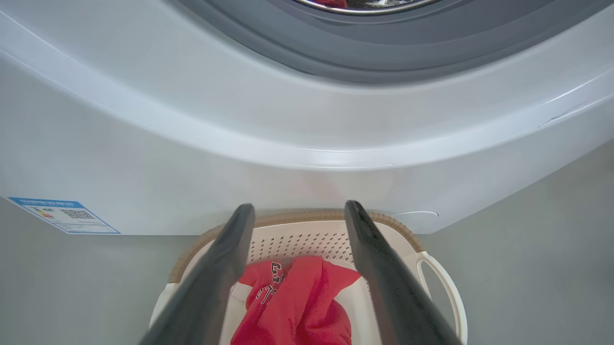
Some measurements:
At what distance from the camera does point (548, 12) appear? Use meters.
Approximately 0.121 m.

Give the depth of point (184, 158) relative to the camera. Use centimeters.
Approximately 17.4 cm.

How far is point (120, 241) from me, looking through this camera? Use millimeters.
Approximately 324 mm.

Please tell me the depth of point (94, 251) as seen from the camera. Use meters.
Approximately 0.309 m.

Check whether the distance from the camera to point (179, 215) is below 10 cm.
No.

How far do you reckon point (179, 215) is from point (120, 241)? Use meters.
Approximately 0.154 m.

